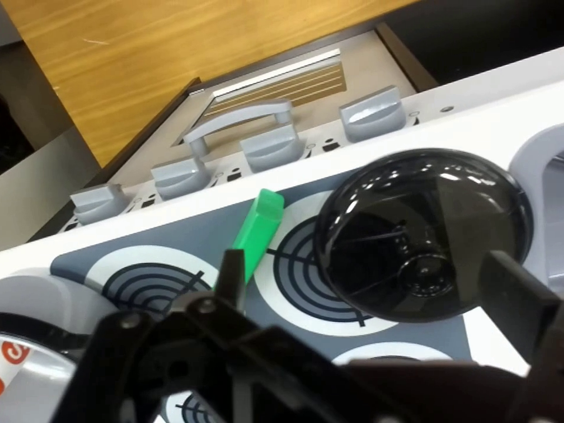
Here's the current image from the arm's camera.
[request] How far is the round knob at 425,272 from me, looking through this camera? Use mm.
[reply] 260 millimetres
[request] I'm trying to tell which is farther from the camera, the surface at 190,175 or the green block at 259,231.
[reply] the surface at 190,175
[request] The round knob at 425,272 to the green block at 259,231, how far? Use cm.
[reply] 10.6 centimetres
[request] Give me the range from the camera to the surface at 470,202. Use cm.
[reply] 23.2 centimetres
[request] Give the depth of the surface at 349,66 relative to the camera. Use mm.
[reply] 485 millimetres
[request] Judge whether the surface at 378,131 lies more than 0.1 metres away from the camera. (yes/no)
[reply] yes
